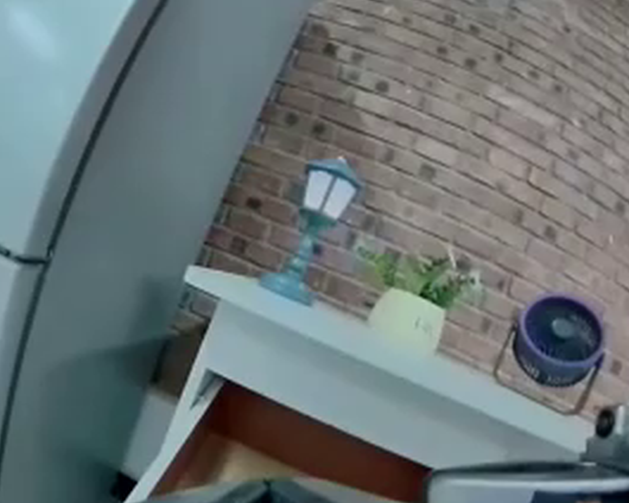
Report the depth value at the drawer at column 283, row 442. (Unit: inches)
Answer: 15.9
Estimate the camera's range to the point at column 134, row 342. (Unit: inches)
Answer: 24.6
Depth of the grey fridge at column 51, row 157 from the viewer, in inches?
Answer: 11.1
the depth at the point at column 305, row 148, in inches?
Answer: 35.7
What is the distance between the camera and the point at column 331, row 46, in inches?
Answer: 36.8
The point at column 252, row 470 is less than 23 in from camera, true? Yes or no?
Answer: Yes.
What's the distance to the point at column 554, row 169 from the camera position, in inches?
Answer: 35.3
